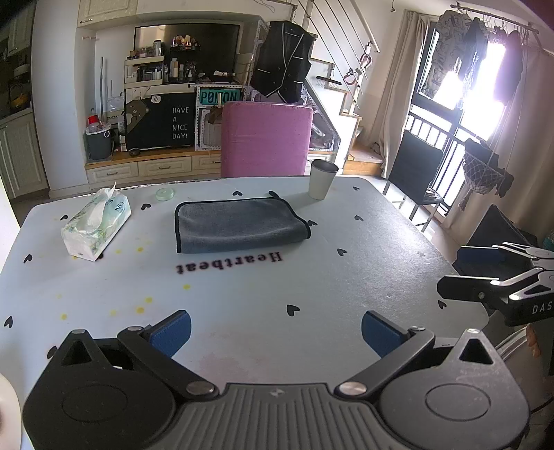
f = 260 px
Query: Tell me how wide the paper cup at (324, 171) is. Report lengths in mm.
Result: My estimate is 65 mm.
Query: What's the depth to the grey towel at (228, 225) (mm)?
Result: Maybe 591 mm.
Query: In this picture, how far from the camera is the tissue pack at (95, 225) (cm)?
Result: 44.8 cm from the camera.
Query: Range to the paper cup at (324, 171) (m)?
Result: Close to 0.684 m.
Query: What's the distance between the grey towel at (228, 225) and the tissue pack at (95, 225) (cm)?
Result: Somewhere around 30.6 cm.
